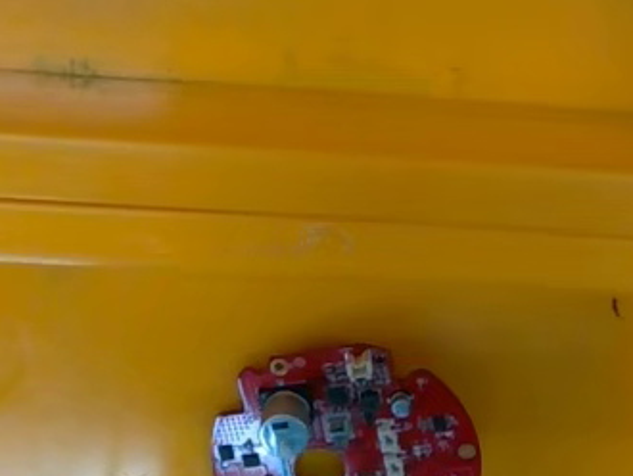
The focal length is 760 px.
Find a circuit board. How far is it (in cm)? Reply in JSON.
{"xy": [407, 457], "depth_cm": 25.5}
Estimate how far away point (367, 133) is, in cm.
19.7
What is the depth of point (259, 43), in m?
0.23
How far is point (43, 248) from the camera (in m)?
0.17
